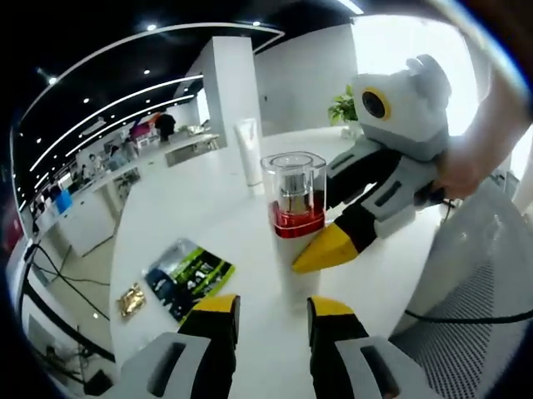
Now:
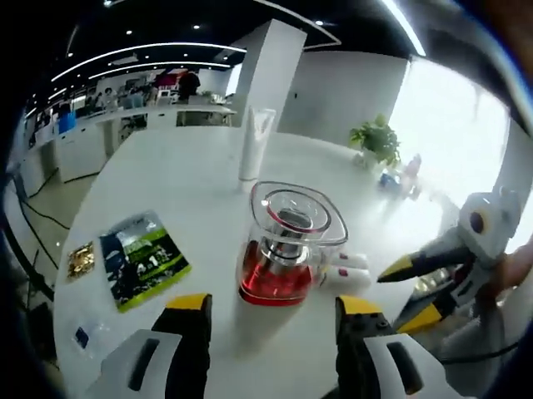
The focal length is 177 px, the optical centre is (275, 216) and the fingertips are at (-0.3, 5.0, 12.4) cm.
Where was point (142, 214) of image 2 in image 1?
[175, 243]
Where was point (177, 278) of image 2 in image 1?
[226, 279]
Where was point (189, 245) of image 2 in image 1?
[226, 251]
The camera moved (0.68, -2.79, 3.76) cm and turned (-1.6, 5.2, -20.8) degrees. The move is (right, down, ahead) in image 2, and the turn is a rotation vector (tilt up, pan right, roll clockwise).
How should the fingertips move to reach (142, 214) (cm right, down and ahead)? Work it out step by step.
Same point in image 1: (175, 243)
Lens distortion: noticeable, but triangulation still works here
With the camera's turn undone = (175, 243) rotated by (1.6, -5.2, 20.8) degrees = (151, 197)
Disparity in y = 197 - 214 = -17 px
Pixels from centre = 197 - 216 = -19 px
Depth = (focal length * move down - pixels from centre * move ahead) / disparity = (177 * (-2.79) - (-19) * 3.76) / (-17) = (-493.83 - (-71.44)) / (-17) = -422.39 / (-17) = 24.8 cm
Right of the camera ~ -23.3 cm
Down from the camera ~ -0.5 cm
From the fingertips = (right, down, depth) - fingertips = (-23.3, -0.5, 24.8) - (-0.3, 5.0, 12.4) = (-23.0, -5.5, 12.4) cm
If I closed now, would that point be between the fingertips? no
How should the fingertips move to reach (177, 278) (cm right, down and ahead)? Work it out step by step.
Same point in image 1: (226, 279)
Lens distortion: too large to triangulate
Depth ~ 18.6 cm
Right of the camera ~ -12.1 cm
Down from the camera ~ 7.6 cm
From the fingertips = (right, down, depth) - fingertips = (-12.1, 7.6, 18.6) - (-0.3, 5.0, 12.4) = (-11.8, 2.6, 6.2) cm
If I closed now, would that point be between the fingertips? no
